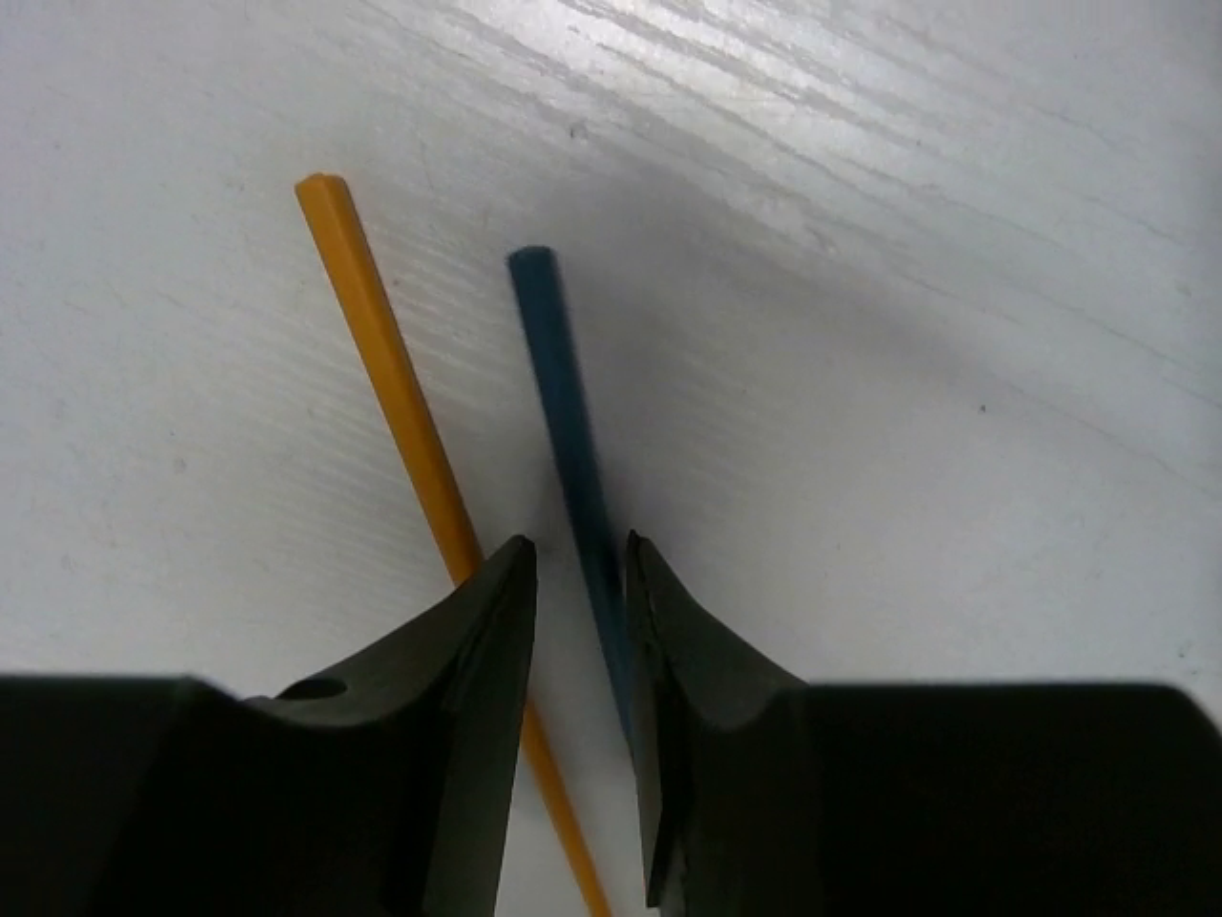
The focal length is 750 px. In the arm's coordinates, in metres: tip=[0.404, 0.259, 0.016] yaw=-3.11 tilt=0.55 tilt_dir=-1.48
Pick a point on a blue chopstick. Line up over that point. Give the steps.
Blue chopstick: at (531, 266)
Spot straight below the gripper: (580, 550)
Error right in the image ≈ -0.008 m
Error up in the image ≈ 0.056 m
Image right, in the arm's axes = (cos(yaw), sin(yaw)) = (cos(-3.11), sin(-3.11)) = (-1.000, -0.032)
Image up, in the arm's axes = (-sin(yaw), cos(yaw)) = (0.032, -1.000)
Move = error right · image right + error up · image up = -0.008 · (-1.000, -0.032) + 0.056 · (0.032, -1.000) = (0.010, -0.056) m
Target = tip + move = (0.404, 0.259) + (0.010, -0.056) = (0.414, 0.203) m
Distance to move = √(0.010² + (-0.056)²) = 0.057 m
Lined up to begin with (within 0.02 m)? 0.057 ≥ 0.02, so no
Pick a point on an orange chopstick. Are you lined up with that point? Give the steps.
Orange chopstick: at (325, 199)
Spot straight below the gripper: (580, 550)
Error right in the image ≈ -0.042 m
Error up in the image ≈ 0.066 m
Image right, in the arm's axes = (cos(yaw), sin(yaw)) = (cos(-3.11), sin(-3.11)) = (-1.000, -0.032)
Image up, in the arm's axes = (-sin(yaw), cos(yaw)) = (0.032, -1.000)
Move = error right · image right + error up · image up = -0.042 · (-1.000, -0.032) + 0.066 · (0.032, -1.000) = (0.044, -0.065) m
Target = tip + move = (0.404, 0.259) + (0.044, -0.065) = (0.448, 0.194) m
Distance to move = √(0.044² + (-0.065)²) = 0.078 m
Lined up (within 0.02 m)? 0.078 ≥ 0.02, so no
